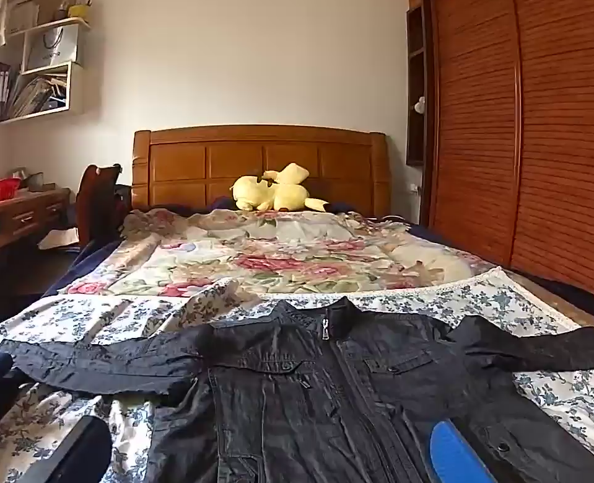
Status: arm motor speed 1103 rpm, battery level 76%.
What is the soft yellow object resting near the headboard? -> It is a plush toy.
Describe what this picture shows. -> A black jacket is spread out on a bed with floral covers in a bedroom, with a wooden headboard and a yellow plush toy behind it and a large reddish-brown wardrobe to the right.
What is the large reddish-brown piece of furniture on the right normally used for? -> It is normally used for storing clothes.
Which would the camera see as farther away: pixel (80,147) or the floral quilt at (276,257)? Answer in a sentence. -> Comparing the floral quilt at (276,257) and pixel (80,147), the more distant object is pixel (80,147).
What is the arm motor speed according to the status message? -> The arm motor speed is 1103 rpm.
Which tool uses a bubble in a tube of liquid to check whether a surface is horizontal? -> A spirit level uses a bubble to check that.
